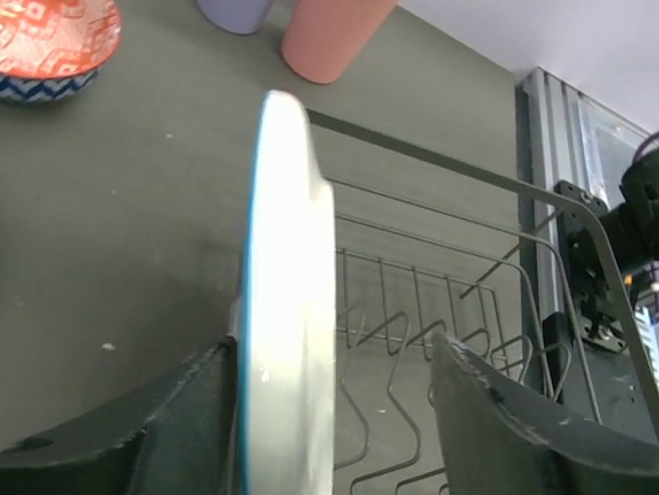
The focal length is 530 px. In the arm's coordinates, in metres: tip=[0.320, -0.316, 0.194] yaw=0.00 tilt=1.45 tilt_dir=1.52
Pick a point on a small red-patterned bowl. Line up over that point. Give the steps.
Small red-patterned bowl: at (24, 27)
Where the gripper would land: (323, 356)
Gap right in the picture ~ -0.172 m
Gap up in the picture ~ 0.271 m
Picture right, in the arm's axes = (cos(yaw), sin(yaw)) = (cos(0.00), sin(0.00)) = (1.000, 0.000)
Picture up, in the arm's axes = (-sin(yaw), cos(yaw)) = (0.000, 1.000)
Move = gap right * picture right + gap up * picture up = -0.172 * (1.000, 0.000) + 0.271 * (0.000, 1.000) = (-0.172, 0.271) m
Goal = tip + move = (0.320, -0.316) + (-0.172, 0.271) = (0.148, -0.045) m
Length of the move = sqrt((-0.172)**2 + 0.271**2) = 0.321 m
Lined up before moving (within 0.02 m)? 0.321 >= 0.02, so no
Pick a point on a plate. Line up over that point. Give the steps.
Plate: at (287, 342)
Where the gripper would land: (323, 356)
Gap right in the picture ~ -0.017 m
Gap up in the picture ~ -0.007 m (measured in the arm's xy plane; from this camera angle, the point appears above the landing spot)
Picture right, in the arm's axes = (cos(yaw), sin(yaw)) = (cos(0.00), sin(0.00)) = (1.000, 0.000)
Picture up, in the arm's axes = (-sin(yaw), cos(yaw)) = (0.000, 1.000)
Move = gap right * picture right + gap up * picture up = -0.017 * (1.000, 0.000) + (-0.007) * (0.000, 1.000) = (-0.017, -0.007) m
Goal = tip + move = (0.320, -0.316) + (-0.017, -0.007) = (0.303, -0.323) m
Length of the move = sqrt((-0.017)**2 + (-0.007)**2) = 0.018 m
Lined up before moving (within 0.02 m)? 0.018 < 0.02, so yes
